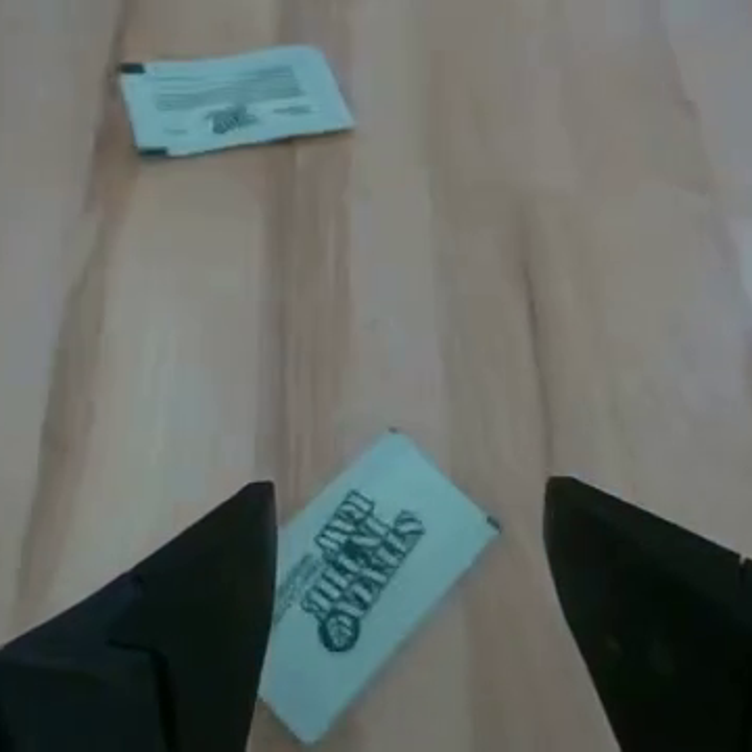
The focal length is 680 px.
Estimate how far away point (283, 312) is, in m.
0.170
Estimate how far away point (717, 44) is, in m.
0.241
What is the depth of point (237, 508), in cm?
9.4
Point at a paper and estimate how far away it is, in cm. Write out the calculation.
Position in the image: (220, 103)
Opposite edges: (129, 112), (339, 90)
Size in pixels = sqrt((339 - 129)^2 + (112 - 90)^2) = 211 px
Physical size: about 6.2 cm
Distance = focal length * physical size / size in pixels = 680 * 6.2 / 211 = 20.0 cm
